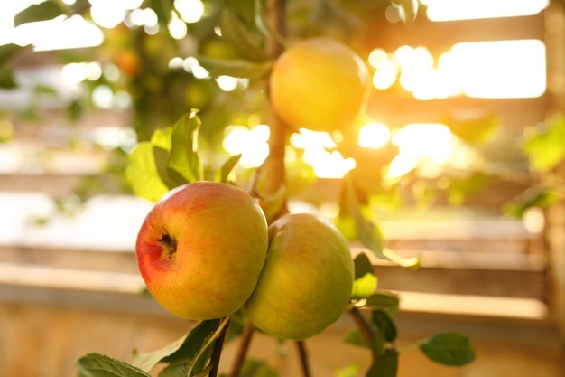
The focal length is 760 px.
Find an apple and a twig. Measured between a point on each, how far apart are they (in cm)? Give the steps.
Apple: at (202, 249), depth ≈ 37.6 cm
Twig: at (363, 325), depth ≈ 48.9 cm
Gap in the image plane ≈ 10.9 cm
Depth gap = 48.9 − 37.6 = 11.3 cm
Distance = √(gap in the image plane² + depth gap²) = √(10.9² + 11.3²) = 15.7 cm
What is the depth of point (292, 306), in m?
0.391
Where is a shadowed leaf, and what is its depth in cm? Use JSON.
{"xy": [449, 349], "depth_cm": 50.2}
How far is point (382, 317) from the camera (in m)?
0.492
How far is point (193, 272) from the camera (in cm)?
37.6
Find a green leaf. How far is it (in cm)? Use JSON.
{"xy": [370, 228], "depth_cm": 50.2}
